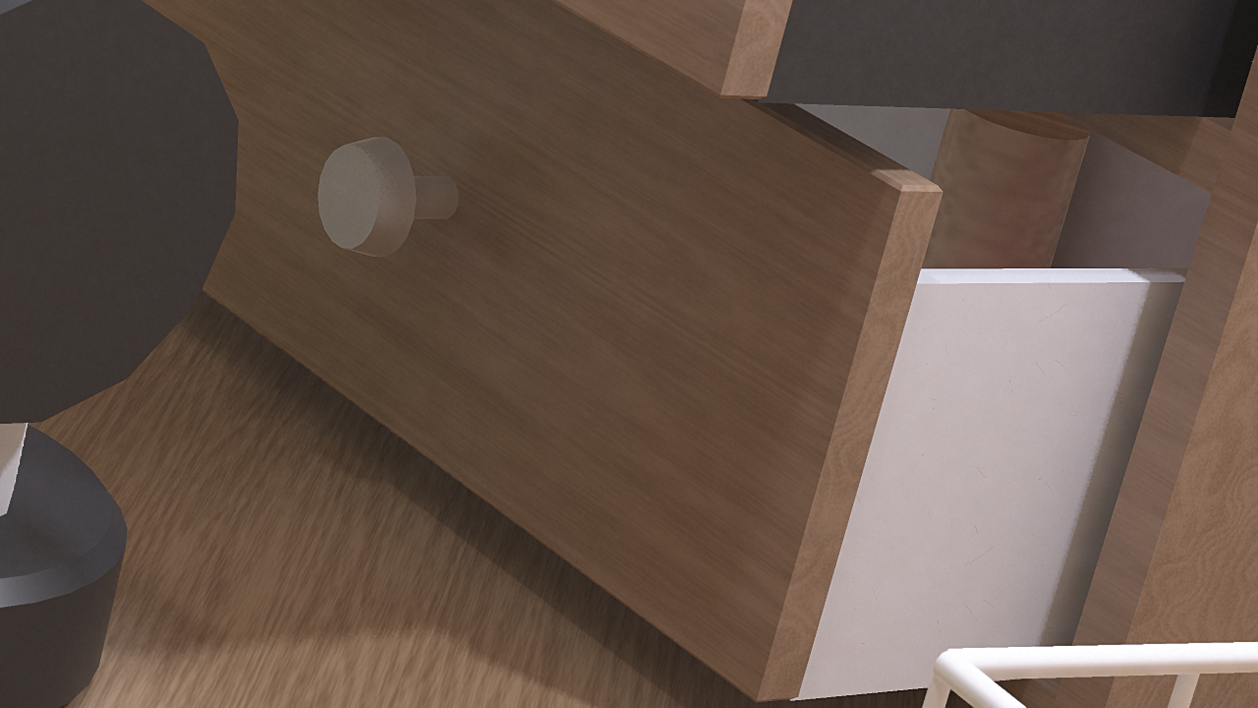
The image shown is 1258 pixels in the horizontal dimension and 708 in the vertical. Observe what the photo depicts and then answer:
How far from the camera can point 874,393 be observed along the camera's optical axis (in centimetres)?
84.0

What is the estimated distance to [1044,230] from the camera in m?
1.03

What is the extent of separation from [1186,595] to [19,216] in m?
0.29

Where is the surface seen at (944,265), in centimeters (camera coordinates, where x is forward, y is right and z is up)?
(102.9, 8.1, 2.3)

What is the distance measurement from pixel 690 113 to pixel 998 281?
7.7cm

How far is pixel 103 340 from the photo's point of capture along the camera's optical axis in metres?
0.77

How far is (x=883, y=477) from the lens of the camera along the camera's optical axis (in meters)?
0.85

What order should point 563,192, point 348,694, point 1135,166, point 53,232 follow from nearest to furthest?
point 53,232
point 348,694
point 563,192
point 1135,166

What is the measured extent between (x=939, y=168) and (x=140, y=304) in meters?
0.31

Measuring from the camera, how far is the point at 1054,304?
2.841 feet

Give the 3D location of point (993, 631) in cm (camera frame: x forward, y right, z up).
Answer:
(89.8, 8.1, -6.2)

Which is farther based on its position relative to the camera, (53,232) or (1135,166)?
(1135,166)

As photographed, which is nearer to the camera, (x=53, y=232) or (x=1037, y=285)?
(x=53, y=232)

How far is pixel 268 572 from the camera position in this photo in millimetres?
898

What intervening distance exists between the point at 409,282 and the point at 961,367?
15.5 cm

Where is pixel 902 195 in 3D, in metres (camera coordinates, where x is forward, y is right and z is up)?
(0.820, 0.056, 0.032)

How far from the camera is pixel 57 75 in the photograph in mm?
740

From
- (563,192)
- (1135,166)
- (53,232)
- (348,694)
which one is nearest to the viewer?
(53,232)

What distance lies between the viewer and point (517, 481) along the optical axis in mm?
918

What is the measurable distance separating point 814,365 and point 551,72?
109mm

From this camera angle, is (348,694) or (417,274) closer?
(348,694)

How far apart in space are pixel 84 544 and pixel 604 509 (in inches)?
5.55

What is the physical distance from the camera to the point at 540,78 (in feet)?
2.98
